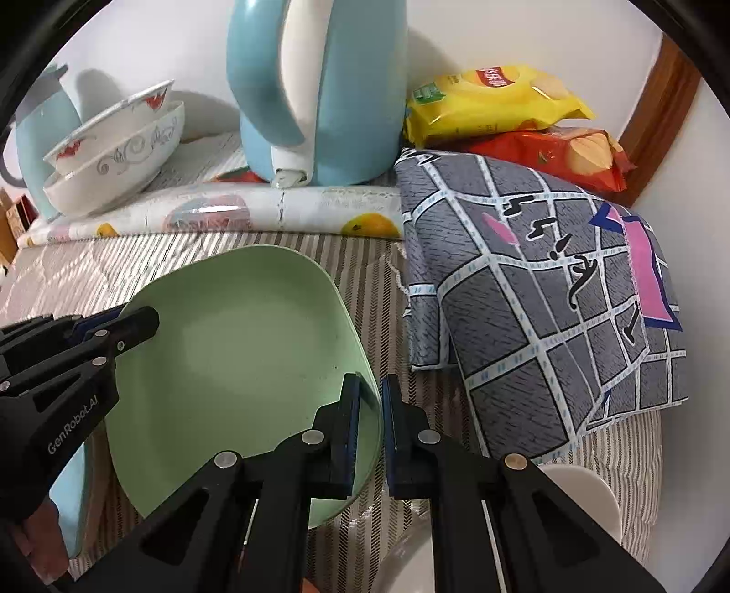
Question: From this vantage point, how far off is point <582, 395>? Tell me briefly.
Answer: Roughly 9.6 centimeters.

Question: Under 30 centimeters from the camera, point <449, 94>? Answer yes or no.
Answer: Yes.

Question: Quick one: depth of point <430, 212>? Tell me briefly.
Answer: The camera is 13.2 centimeters from point <430, 212>.

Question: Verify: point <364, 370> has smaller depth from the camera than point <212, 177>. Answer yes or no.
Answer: Yes.

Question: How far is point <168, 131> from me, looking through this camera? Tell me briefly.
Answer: The depth is 17.9 centimeters.

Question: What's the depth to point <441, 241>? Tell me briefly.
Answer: Roughly 12.6 centimeters.

